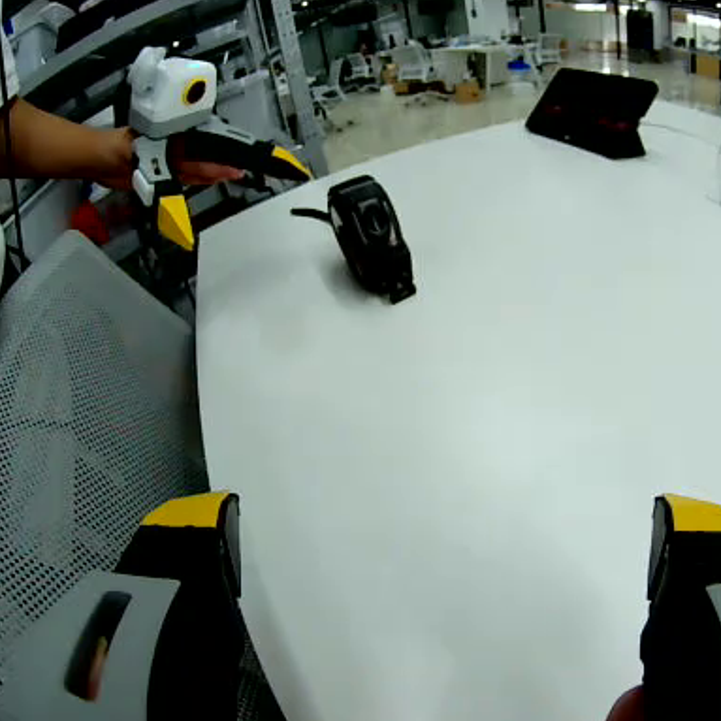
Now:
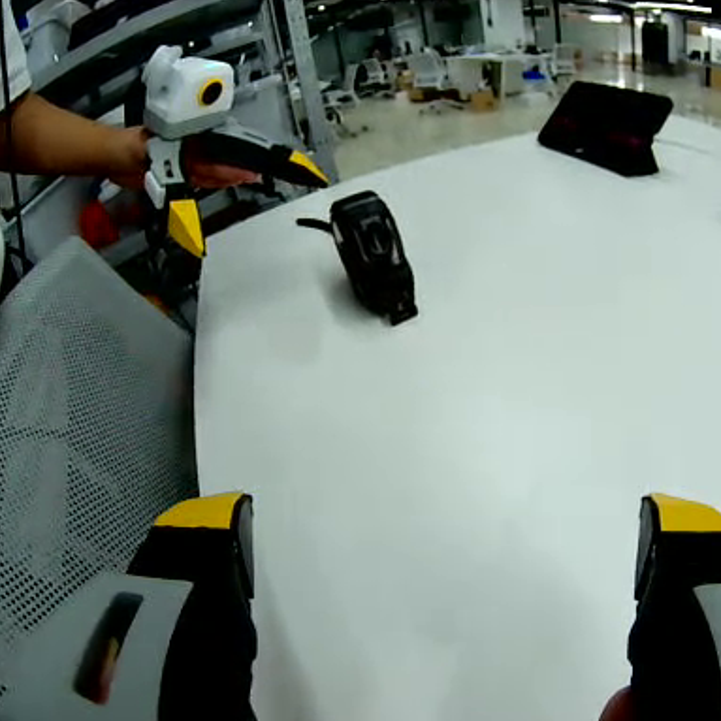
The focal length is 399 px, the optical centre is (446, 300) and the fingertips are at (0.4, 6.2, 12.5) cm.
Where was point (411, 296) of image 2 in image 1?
[410, 275]
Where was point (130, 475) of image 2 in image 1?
[134, 464]
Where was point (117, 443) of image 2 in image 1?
[121, 434]
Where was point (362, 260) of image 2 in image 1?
[361, 242]
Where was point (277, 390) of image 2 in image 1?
[276, 379]
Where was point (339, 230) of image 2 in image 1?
[338, 214]
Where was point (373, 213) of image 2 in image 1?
[371, 196]
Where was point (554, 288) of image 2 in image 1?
[548, 266]
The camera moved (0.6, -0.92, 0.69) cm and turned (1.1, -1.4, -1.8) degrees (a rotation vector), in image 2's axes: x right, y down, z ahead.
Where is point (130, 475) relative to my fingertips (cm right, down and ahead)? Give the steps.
In image 1: (134, 464)
Lens distortion: too large to triangulate
Depth: about 18.2 cm
Right of the camera: about -20.8 cm
Down from the camera: about 11.5 cm
Offset = (right, down, depth) - fingertips = (-20.8, 11.5, 18.2) - (0.4, 6.2, 12.5) = (-21.2, 5.3, 5.7) cm
Is that point where the fingertips would close? no
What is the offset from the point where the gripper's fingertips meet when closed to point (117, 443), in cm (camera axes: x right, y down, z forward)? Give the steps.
In image 1: (121, 434)
Lens distortion: too large to triangulate
Depth: about 18.9 cm
Right of the camera: about -22.4 cm
Down from the camera: about 9.7 cm
Offset = (right, down, depth) - fingertips = (-22.4, 9.7, 18.9) - (0.4, 6.2, 12.5) = (-22.8, 3.5, 6.4) cm
Is that point where the fingertips would close? no
